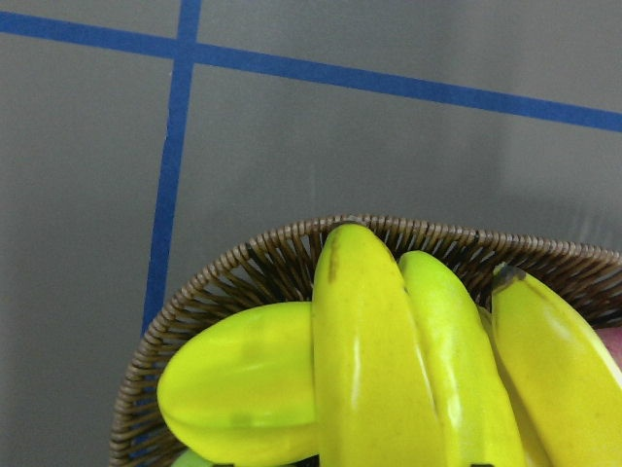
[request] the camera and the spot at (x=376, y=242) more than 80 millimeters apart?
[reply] yep
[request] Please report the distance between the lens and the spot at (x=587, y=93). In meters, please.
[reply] 0.244 meters from the camera.
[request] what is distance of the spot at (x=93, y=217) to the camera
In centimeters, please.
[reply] Maybe 23.6 centimeters.
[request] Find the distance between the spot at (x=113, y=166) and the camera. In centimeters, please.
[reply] Depth: 23.4 centimeters.
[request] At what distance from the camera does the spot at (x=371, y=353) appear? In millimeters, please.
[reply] It's roughly 151 millimeters from the lens.
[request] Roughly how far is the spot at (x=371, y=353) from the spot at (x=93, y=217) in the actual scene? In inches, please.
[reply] About 6.6 inches.
